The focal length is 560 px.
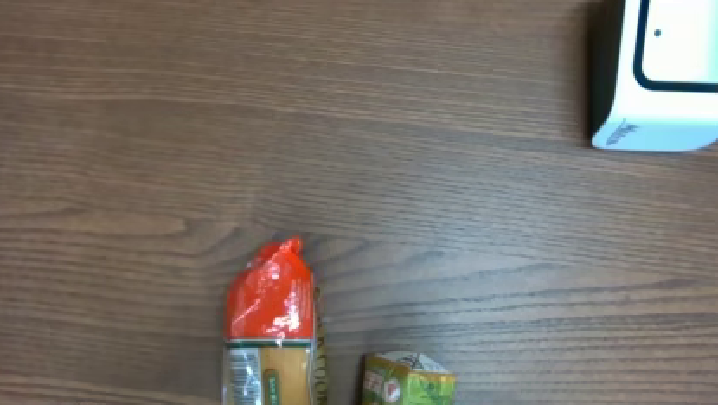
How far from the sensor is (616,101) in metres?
0.364

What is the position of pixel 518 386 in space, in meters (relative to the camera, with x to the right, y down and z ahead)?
(0.113, 0.131, 0.386)

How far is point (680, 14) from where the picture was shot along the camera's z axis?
353mm

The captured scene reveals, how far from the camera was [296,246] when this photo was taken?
351 mm

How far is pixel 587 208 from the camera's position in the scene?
410mm

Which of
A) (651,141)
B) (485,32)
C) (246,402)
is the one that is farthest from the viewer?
(485,32)

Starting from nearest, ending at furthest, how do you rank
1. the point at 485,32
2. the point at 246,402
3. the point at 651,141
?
the point at 246,402, the point at 651,141, the point at 485,32

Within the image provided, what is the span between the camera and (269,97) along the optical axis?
1.414 feet

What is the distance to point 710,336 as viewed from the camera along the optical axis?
39.0 cm

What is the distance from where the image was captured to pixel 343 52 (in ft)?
1.432

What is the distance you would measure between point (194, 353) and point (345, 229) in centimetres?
13.8

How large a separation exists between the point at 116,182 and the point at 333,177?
158mm

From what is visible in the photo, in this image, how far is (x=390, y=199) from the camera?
0.414m

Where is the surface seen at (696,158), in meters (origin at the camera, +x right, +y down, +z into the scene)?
(0.256, -0.034, 0.415)

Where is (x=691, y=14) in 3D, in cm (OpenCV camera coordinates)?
(21.1, -11.9, 35.3)

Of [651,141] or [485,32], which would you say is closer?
[651,141]

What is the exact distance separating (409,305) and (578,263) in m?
0.128

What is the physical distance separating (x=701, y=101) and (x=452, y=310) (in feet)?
0.706

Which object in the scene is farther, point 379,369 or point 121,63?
point 121,63

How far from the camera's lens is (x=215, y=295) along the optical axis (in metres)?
0.403

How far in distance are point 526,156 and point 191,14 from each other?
0.908 feet

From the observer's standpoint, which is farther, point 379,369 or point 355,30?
point 355,30

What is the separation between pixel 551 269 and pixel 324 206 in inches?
6.75
